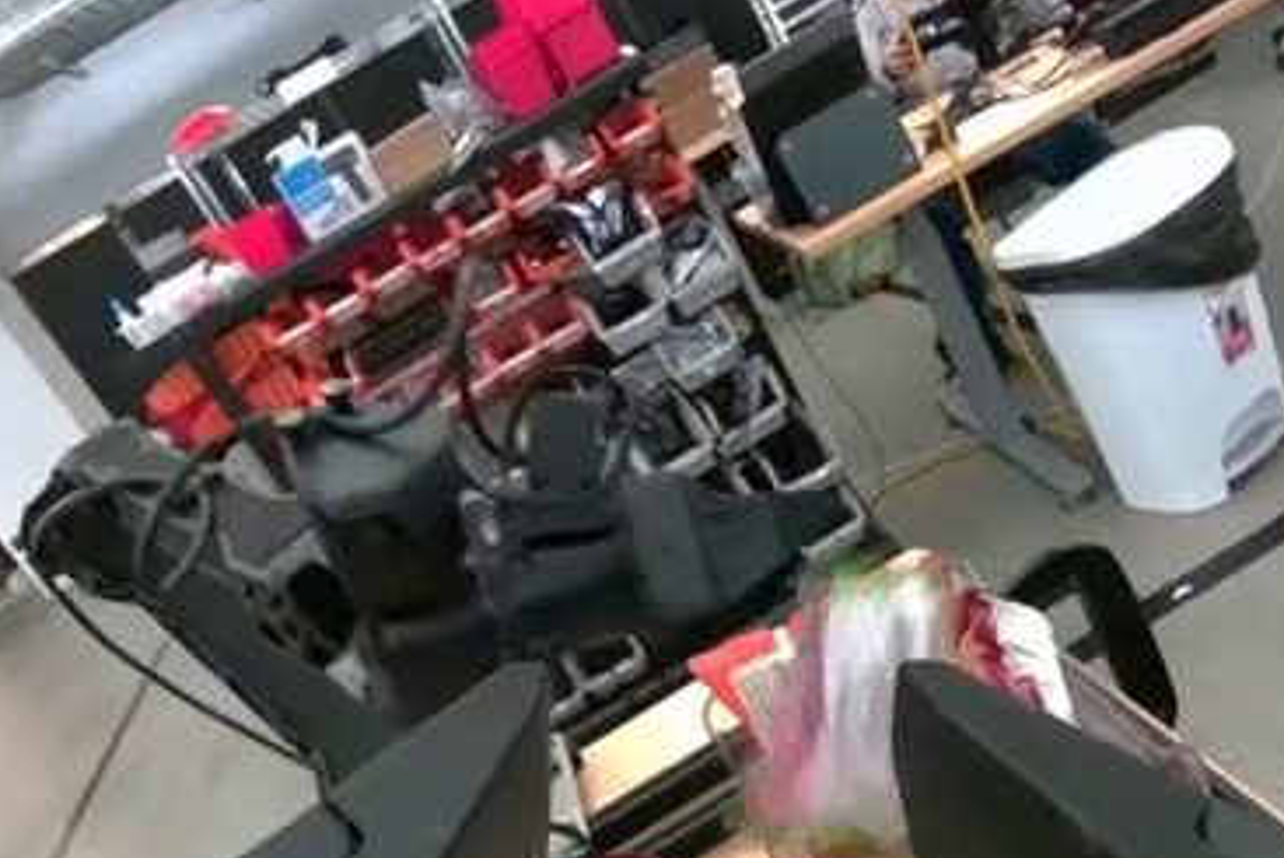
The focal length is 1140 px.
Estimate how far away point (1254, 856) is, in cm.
6.6
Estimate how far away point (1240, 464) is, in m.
2.072
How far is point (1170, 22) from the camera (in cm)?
204.4
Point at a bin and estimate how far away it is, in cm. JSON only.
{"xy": [1131, 260], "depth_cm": 186.8}
